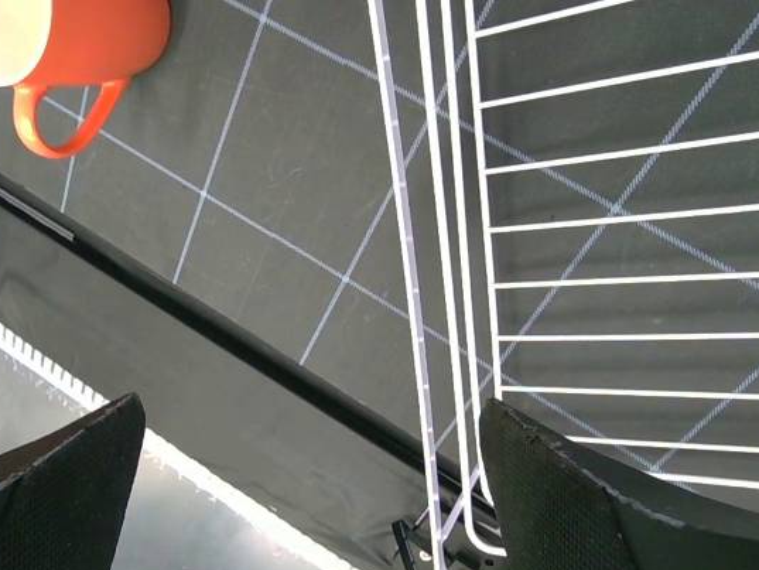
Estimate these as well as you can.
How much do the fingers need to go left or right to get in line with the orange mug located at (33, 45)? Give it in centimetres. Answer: 13.6 cm to the left.
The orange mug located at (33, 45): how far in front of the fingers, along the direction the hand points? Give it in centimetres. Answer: Approximately 19.3 cm.
